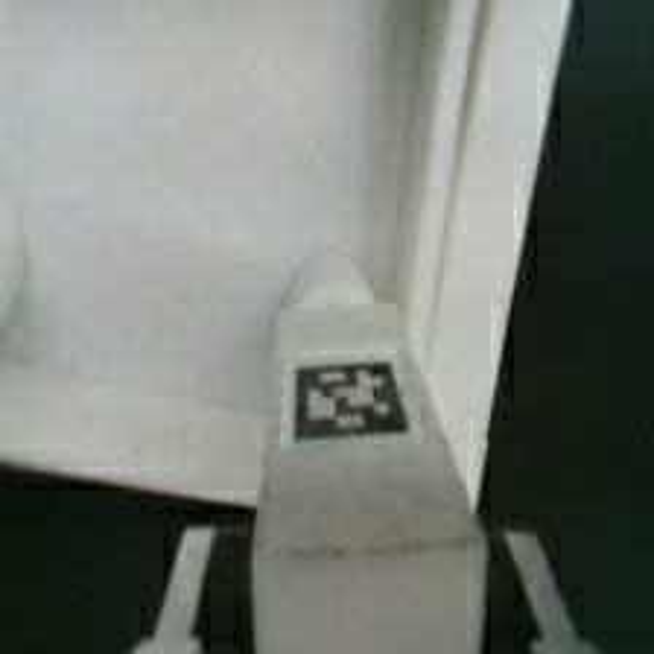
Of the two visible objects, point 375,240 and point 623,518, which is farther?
point 623,518

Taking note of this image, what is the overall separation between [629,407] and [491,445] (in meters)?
0.052

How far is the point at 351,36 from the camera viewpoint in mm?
144

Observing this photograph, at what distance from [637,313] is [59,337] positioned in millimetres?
199

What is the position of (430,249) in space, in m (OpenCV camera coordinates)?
(0.027, -0.011, 0.128)

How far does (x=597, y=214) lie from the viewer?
0.159 meters

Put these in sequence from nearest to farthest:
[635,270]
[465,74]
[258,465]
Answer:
1. [465,74]
2. [258,465]
3. [635,270]

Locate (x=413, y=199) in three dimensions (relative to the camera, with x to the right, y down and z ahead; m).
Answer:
(0.024, -0.020, 0.133)

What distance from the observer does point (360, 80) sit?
5.74 inches

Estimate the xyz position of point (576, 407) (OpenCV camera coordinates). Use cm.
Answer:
(8.9, 1.7, 16.8)

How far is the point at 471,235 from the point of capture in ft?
0.416

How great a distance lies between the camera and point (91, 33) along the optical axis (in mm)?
140

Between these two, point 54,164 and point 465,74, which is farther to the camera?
point 54,164

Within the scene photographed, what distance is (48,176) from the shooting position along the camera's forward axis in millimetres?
145

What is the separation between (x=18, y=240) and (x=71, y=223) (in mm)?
17

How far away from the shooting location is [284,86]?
0.476ft

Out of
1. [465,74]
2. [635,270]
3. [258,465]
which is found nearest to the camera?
[465,74]

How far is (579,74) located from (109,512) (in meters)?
0.181

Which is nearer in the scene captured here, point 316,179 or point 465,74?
point 465,74

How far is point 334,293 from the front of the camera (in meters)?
0.139

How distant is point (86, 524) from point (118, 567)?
0.047 feet

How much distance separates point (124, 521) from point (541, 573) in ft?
0.461

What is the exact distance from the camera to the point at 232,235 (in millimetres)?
151
